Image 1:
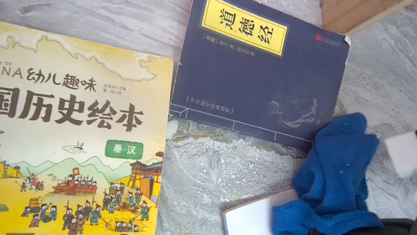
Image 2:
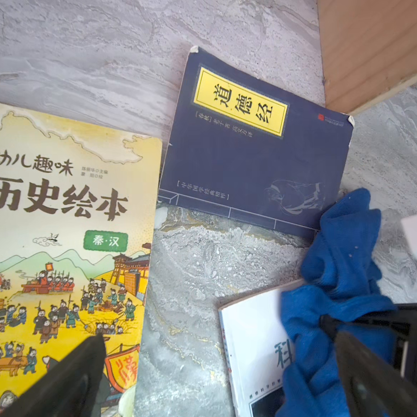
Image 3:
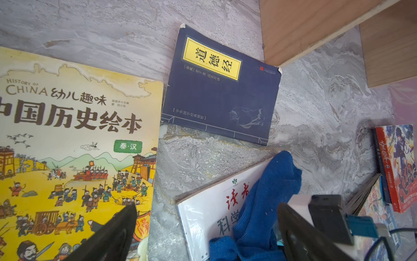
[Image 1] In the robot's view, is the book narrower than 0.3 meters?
Yes
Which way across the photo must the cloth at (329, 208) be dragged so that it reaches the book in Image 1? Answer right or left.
left
